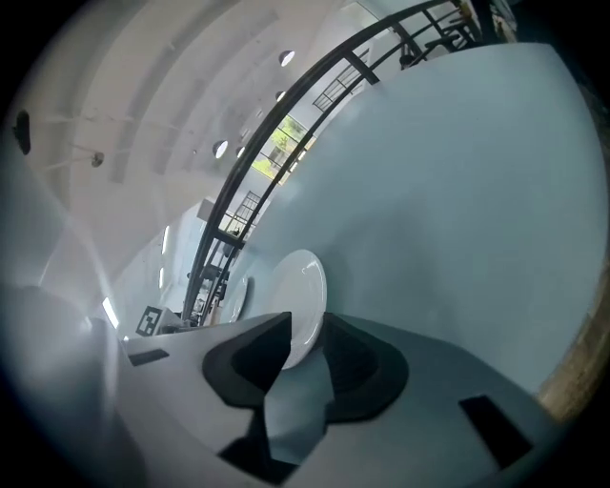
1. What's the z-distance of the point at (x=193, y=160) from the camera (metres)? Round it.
3.73 m.
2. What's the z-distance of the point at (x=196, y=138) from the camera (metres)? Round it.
3.19 m.
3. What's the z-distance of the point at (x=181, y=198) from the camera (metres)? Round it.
3.01 m.
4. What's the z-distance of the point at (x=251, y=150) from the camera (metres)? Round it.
0.63 m.
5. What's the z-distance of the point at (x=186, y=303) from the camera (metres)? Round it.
1.06 m.
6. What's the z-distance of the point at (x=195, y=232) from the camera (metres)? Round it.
4.52 m.
